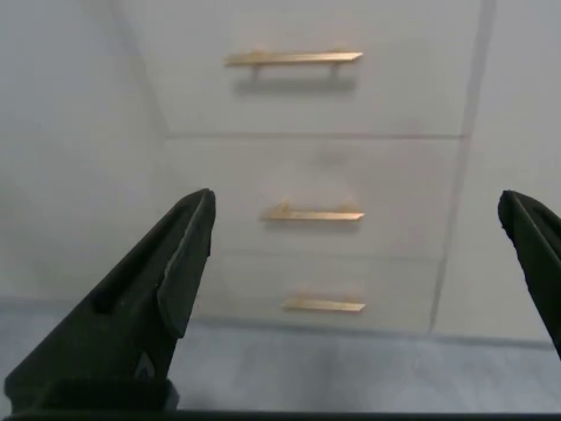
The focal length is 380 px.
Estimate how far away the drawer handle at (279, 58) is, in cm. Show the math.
True size ≈ 15.3 cm
Edges: (226, 58), (358, 58)
Apparent size = 358 - 226 = 132 px
Distance from the camera = focal length * true size / apparent size = 380 * 15.3 / 132 = 44.0 cm
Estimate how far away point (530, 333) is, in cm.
76.4
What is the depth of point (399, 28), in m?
0.40
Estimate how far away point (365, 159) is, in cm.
51.8
